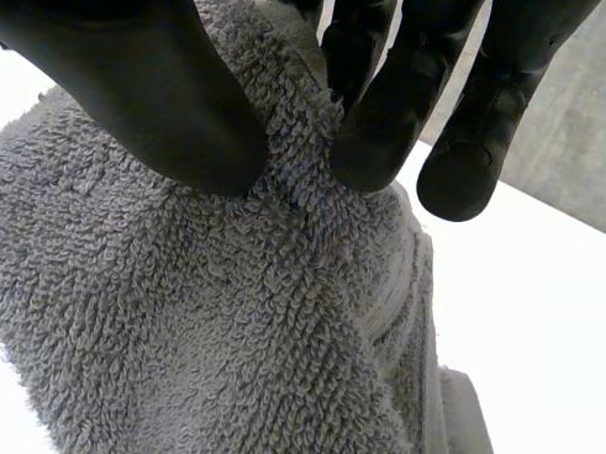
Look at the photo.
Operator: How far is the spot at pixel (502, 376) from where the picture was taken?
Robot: 316 mm
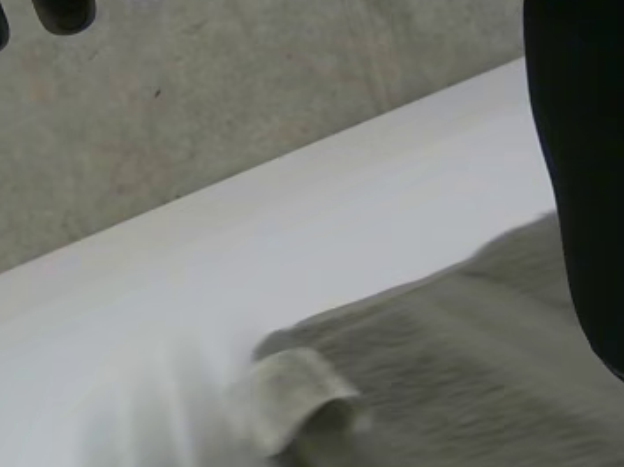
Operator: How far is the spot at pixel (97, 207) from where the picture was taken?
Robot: 651 mm
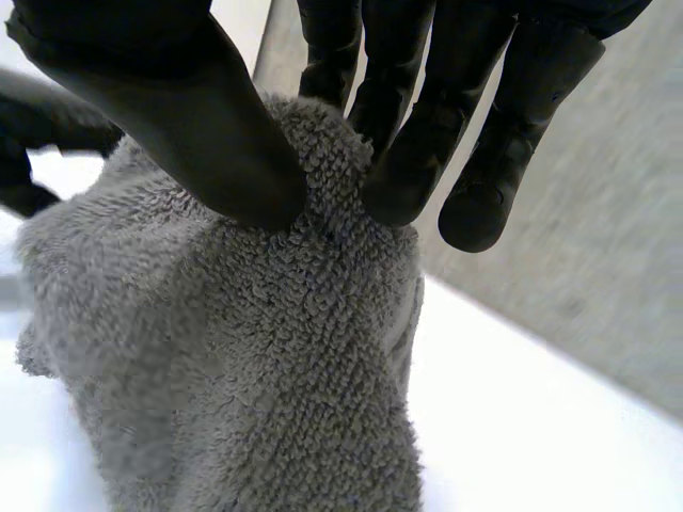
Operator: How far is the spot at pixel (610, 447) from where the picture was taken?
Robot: 443 mm
